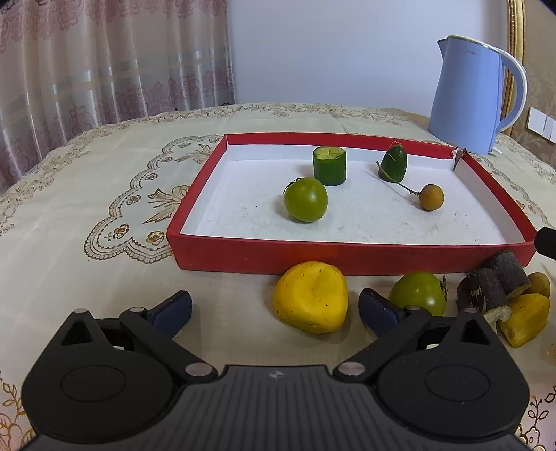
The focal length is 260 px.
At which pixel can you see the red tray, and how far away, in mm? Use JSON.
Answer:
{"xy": [347, 255], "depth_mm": 153}

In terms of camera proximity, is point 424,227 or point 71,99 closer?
point 424,227

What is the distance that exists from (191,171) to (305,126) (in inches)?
8.95

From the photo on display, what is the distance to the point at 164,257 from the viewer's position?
7.36 inches

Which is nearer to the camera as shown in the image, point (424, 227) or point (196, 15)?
point (424, 227)

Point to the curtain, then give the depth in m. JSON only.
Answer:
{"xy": [104, 62], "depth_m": 0.613}

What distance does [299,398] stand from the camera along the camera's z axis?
0.049 metres

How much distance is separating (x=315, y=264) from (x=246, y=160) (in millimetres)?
201

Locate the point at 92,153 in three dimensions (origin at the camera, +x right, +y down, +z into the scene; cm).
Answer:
(-35.1, -14.8, 39.1)

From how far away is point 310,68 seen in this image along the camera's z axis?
39.87 inches

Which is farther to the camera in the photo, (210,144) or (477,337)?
(210,144)

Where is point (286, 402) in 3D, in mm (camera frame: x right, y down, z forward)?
(2, 37, 47)

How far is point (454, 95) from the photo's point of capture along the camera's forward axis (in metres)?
0.358

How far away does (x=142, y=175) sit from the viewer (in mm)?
298

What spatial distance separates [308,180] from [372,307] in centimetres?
11.6

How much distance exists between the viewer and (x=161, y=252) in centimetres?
19.1

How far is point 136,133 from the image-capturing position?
447mm

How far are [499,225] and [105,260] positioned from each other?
0.387 metres

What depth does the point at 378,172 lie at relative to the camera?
10.83 inches
